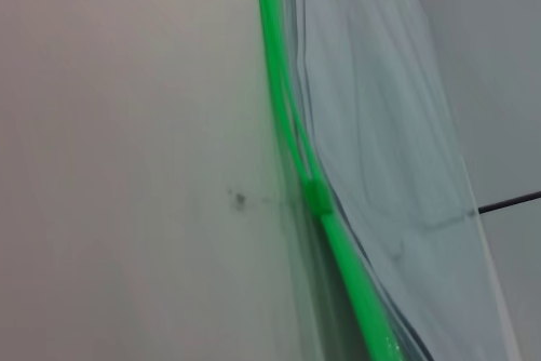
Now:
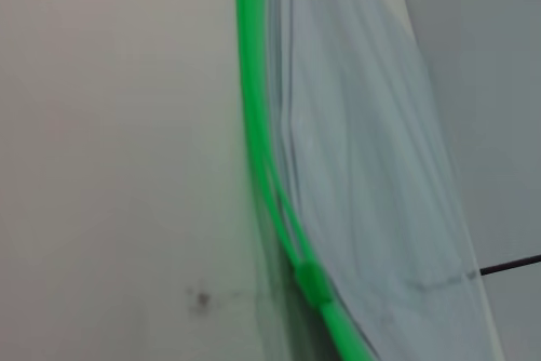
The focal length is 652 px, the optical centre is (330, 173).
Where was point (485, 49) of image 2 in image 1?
[484, 0]
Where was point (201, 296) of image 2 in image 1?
[239, 196]
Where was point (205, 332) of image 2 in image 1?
[242, 225]
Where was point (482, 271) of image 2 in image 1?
[480, 210]
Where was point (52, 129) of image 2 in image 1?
[116, 51]
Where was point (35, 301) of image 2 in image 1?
[114, 183]
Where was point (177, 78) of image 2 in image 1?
[210, 15]
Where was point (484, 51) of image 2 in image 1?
[482, 2]
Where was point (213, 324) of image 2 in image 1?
[248, 220]
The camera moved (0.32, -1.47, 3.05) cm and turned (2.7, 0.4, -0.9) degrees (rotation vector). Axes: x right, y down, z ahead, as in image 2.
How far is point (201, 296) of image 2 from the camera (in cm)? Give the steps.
Same point in image 1: (239, 196)
Lens distortion: small
Without the rotation = (239, 196) rotated by (-2.7, -0.4, 0.9) degrees = (234, 225)
Disparity in y = 225 − 296 = -71 px
Pixels from centre = 225 − 173 = 52 px
Depth = (focal length × move down − pixels from centre × move ahead) ÷ disparity = (652 × (-1.47) − 52 × 3.05) ÷ (-71) = (-958.44 − 158.6) ÷ (-71) = -1117.04 ÷ (-71) = 15.7 cm
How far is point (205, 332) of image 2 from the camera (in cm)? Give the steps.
Same point in image 1: (242, 225)
Lens distortion: small
Without the rotation = (242, 225) rotated by (-2.7, -0.4, 0.9) degrees = (236, 255)
Disparity in y = 255 − 332 = -77 px
Pixels from centre = 255 − 173 = 82 px
Depth = (focal length × move down − pixels from centre × move ahead) ÷ disparity = (652 × (-1.47) − 82 × 3.05) ÷ (-77) = (-958.44 − 250.1) ÷ (-77) = -1208.54 ÷ (-77) = 15.7 cm
